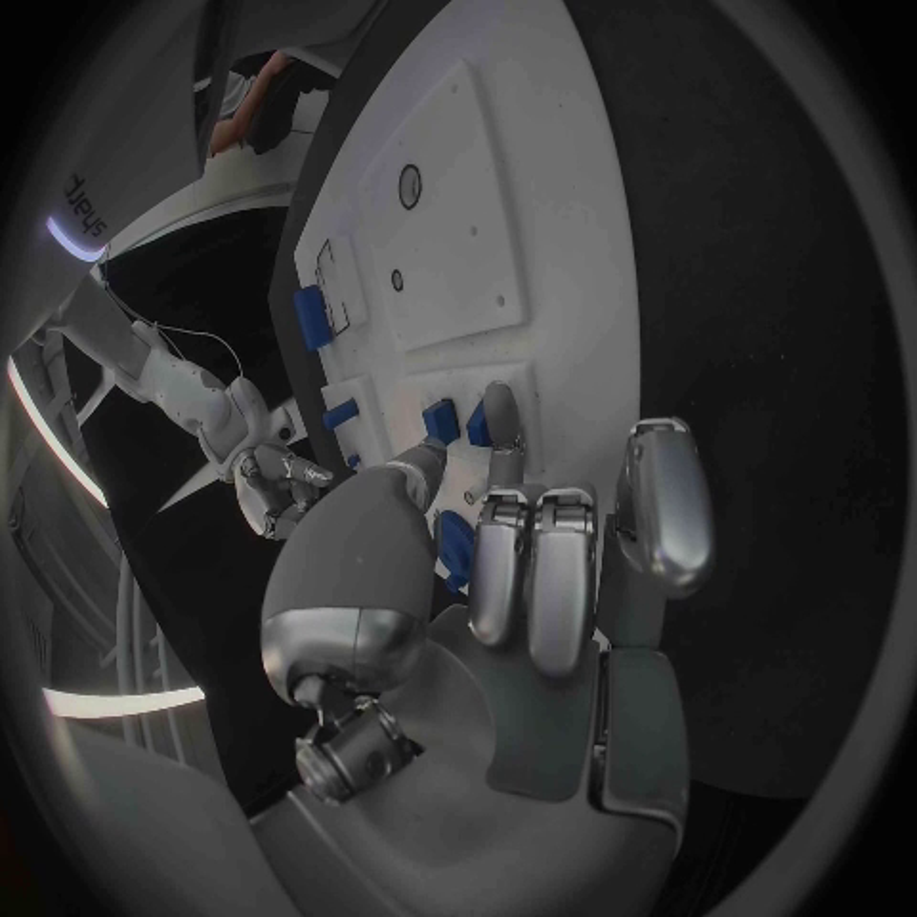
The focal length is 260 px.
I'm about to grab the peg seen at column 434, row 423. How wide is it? 21 millimetres
